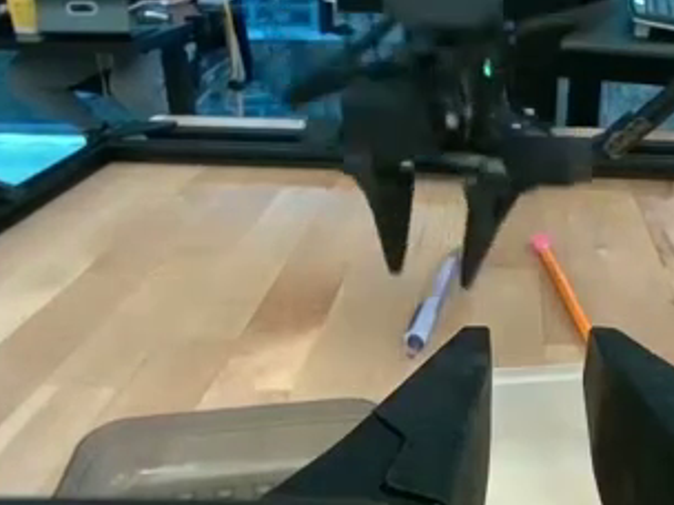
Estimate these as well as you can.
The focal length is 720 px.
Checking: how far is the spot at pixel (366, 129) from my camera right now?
Around 39.4 cm
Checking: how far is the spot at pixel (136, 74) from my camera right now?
Around 245.7 cm
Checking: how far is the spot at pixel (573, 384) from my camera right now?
Around 39.0 cm
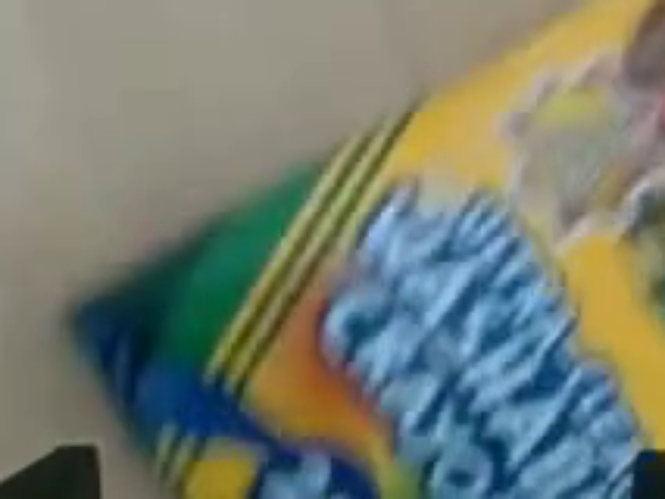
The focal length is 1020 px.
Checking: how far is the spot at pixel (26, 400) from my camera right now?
Around 14.5 cm
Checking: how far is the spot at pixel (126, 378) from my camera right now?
Around 12.5 cm
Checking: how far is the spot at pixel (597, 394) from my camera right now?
Around 13.4 cm
